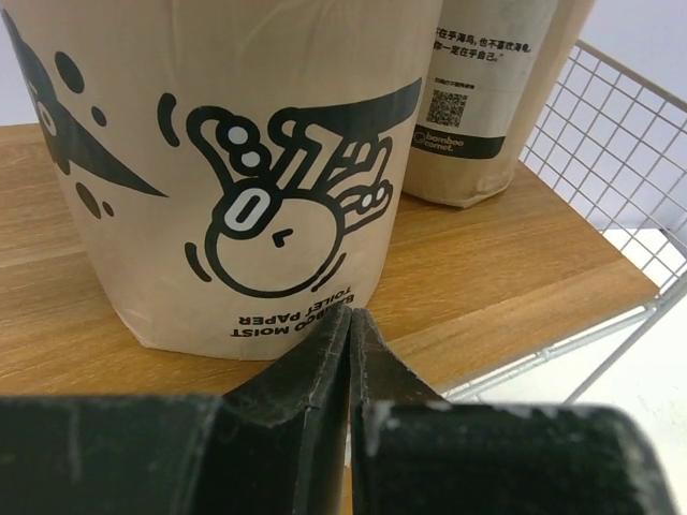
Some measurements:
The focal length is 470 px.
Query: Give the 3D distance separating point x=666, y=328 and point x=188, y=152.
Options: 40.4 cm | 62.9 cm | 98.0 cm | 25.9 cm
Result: 62.9 cm
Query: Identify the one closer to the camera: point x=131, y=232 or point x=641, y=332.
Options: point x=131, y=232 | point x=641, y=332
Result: point x=131, y=232
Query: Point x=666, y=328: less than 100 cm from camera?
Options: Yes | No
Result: Yes
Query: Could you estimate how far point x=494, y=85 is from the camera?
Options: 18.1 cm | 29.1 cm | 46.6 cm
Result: 18.1 cm
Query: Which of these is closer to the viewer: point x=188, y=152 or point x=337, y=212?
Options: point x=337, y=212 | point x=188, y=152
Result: point x=188, y=152
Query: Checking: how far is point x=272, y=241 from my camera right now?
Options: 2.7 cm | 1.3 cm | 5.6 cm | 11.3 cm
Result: 11.3 cm
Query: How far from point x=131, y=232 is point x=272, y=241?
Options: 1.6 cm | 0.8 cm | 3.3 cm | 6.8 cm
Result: 3.3 cm
